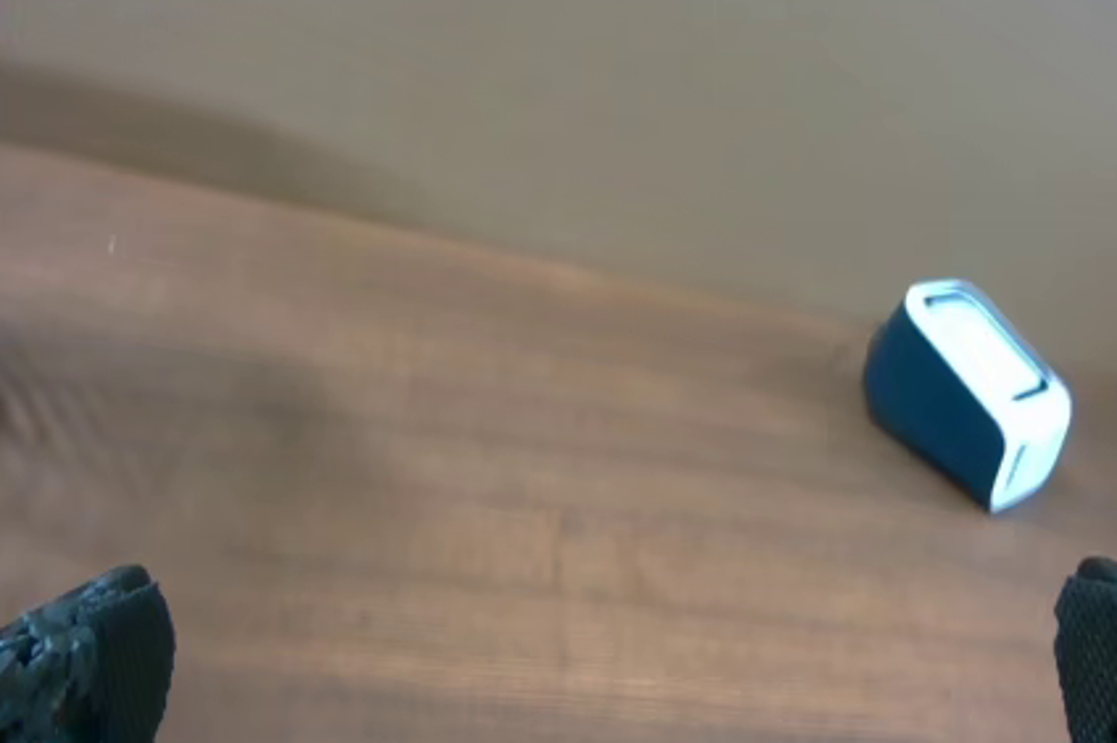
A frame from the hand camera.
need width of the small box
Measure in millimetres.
131 millimetres
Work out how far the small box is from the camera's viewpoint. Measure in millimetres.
490 millimetres
